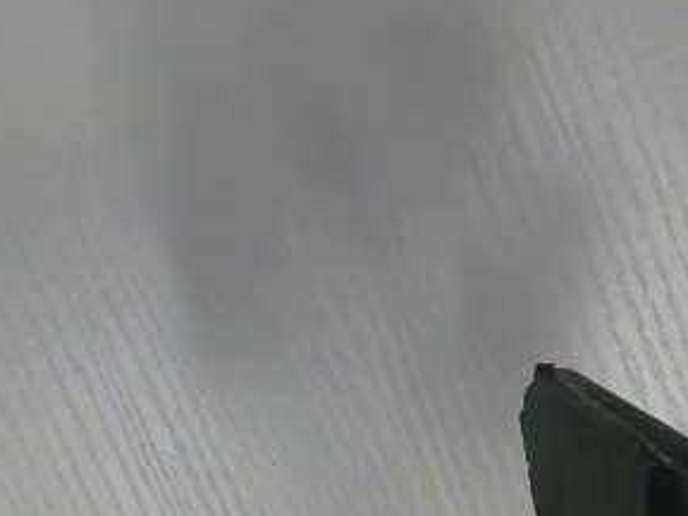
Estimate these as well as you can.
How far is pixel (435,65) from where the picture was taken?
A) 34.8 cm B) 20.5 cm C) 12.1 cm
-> B)
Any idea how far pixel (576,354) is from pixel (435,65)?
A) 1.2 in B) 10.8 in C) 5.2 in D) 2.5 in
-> D)
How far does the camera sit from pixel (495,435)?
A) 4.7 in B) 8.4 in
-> B)
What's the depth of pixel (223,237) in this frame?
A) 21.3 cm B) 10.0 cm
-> A)
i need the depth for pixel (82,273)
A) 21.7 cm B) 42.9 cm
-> A)
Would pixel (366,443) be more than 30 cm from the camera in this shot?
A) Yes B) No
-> B)
